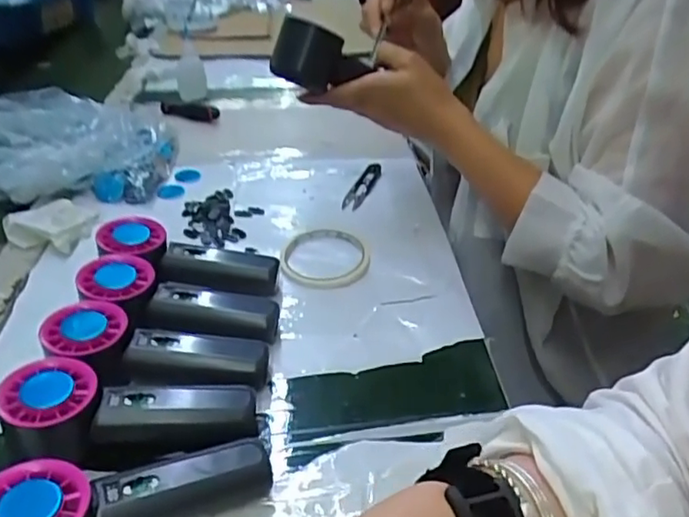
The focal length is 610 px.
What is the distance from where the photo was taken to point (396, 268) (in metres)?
0.58

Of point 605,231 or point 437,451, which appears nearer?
point 437,451

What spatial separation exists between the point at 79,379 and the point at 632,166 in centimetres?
43.4

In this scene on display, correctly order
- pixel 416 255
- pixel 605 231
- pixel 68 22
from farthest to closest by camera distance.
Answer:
pixel 68 22
pixel 416 255
pixel 605 231

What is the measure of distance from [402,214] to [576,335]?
0.22m

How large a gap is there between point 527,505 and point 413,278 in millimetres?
321

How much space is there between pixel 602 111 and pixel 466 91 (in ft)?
0.90

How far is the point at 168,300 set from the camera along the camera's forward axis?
49.3cm

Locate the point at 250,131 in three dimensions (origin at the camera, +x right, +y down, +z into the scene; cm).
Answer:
(-14.5, -19.5, 94.3)

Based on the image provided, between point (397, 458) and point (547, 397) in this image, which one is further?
point (547, 397)

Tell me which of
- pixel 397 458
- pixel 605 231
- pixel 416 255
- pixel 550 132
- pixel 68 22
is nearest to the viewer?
pixel 397 458

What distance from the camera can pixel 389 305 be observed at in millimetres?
545

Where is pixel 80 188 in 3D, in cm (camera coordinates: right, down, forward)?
(-29.2, -7.7, 68.6)

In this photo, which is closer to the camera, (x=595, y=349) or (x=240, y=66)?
(x=595, y=349)

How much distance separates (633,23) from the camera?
45.6cm

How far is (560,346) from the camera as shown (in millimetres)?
618

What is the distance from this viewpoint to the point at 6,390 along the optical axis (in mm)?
387

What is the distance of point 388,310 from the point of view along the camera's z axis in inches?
21.30

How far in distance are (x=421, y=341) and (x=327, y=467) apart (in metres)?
0.15

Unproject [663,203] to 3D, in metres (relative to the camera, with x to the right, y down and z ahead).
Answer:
(0.251, -0.043, 0.469)

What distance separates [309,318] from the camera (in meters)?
0.53

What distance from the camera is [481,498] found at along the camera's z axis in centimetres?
26.1

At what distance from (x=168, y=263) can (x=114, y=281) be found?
0.186ft
